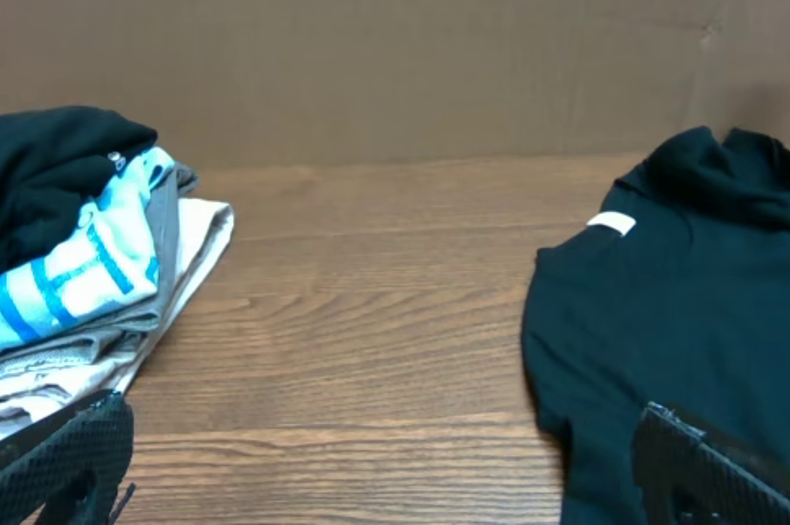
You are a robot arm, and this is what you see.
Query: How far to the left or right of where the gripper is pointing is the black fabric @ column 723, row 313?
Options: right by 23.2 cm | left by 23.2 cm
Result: right by 23.2 cm
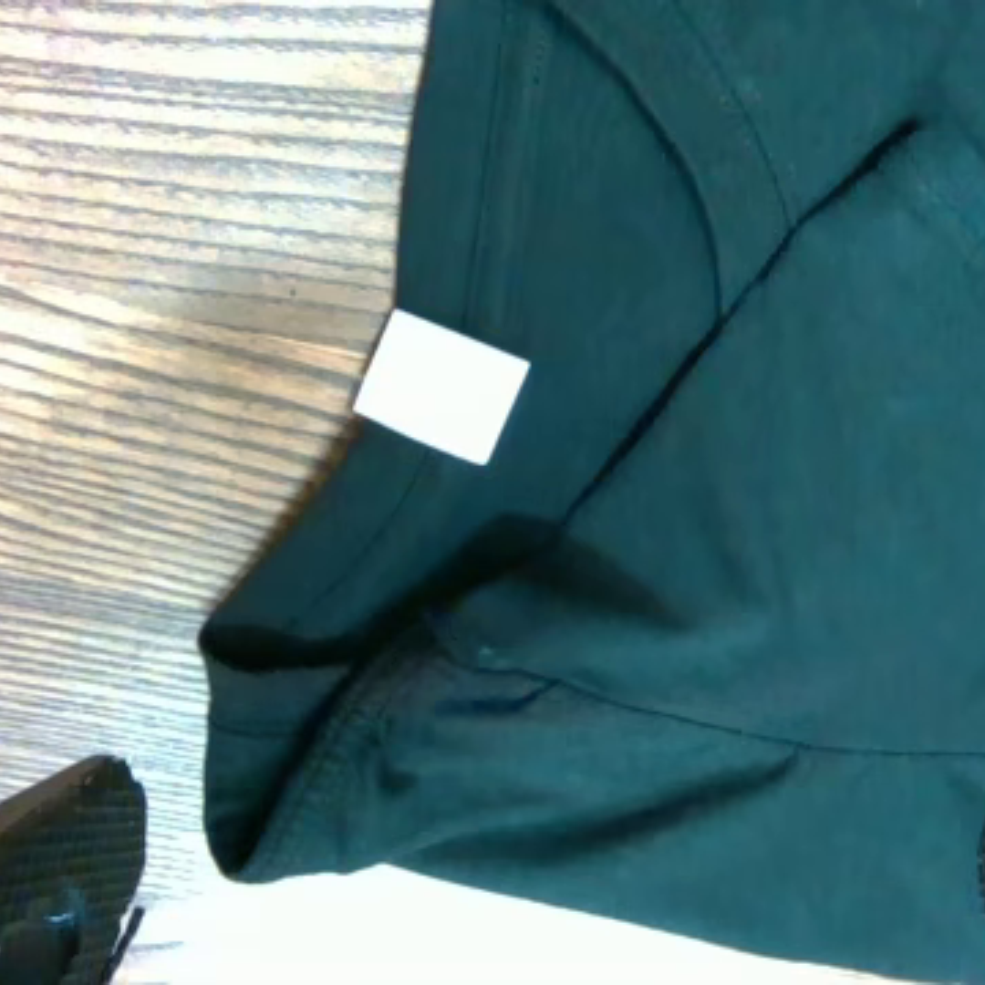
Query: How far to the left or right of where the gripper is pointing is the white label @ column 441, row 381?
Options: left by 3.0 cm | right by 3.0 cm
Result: left by 3.0 cm
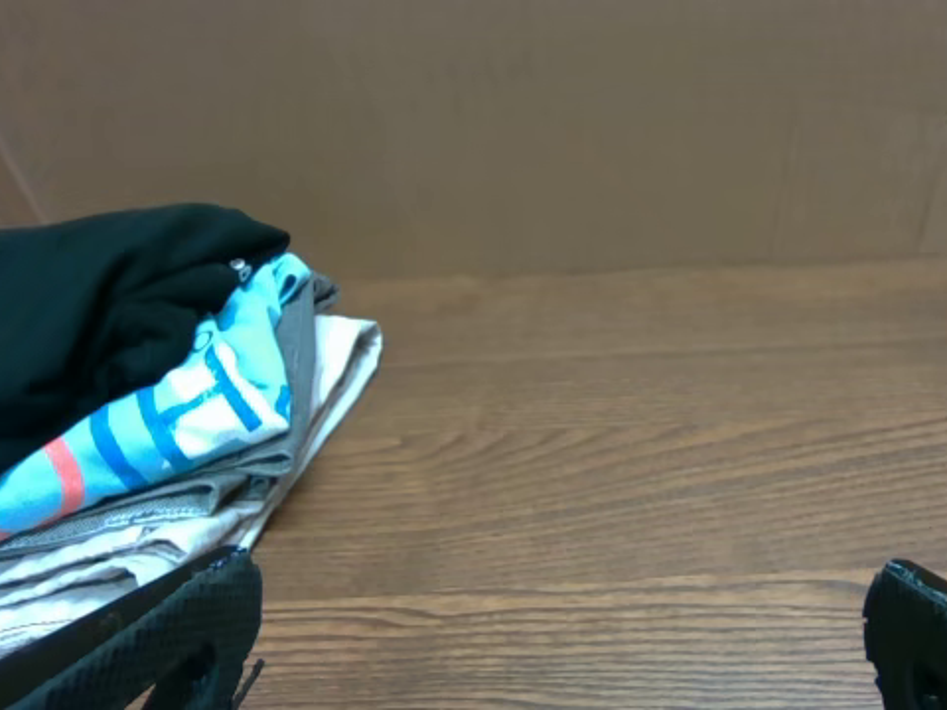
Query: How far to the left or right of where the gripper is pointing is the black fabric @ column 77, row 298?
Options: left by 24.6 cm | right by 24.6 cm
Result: left by 24.6 cm
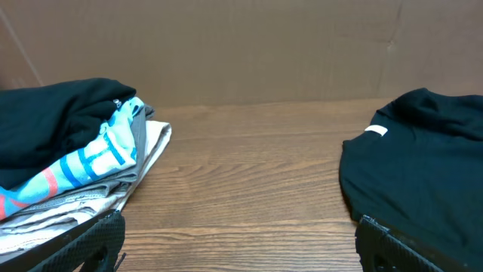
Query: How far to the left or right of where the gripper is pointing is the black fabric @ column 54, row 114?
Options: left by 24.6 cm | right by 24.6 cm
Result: left by 24.6 cm
